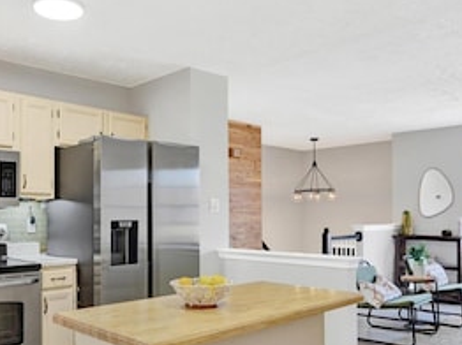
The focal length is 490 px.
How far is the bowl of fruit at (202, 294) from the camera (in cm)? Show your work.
Endpoints: (172, 289), (228, 285)
Actual size ≈ 23.3 cm
Size in the image = √((228 − 172)² + (289 − 285)²) = 56 px
Distance from the camera = focal length × actual size ÷ size in the image = 490 × 23.3 ÷ 56 = 203.9 cm
